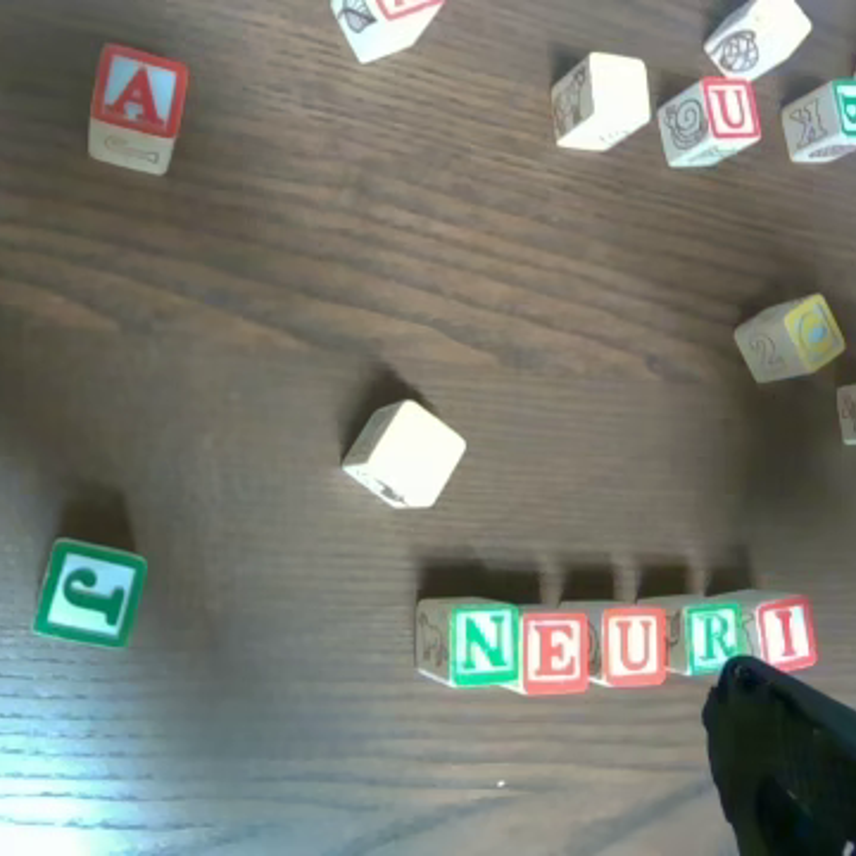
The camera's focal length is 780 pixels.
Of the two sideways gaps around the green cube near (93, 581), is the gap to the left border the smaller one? yes
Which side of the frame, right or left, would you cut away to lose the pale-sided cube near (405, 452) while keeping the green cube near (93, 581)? right
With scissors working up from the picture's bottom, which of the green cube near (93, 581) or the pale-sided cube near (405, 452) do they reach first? the green cube
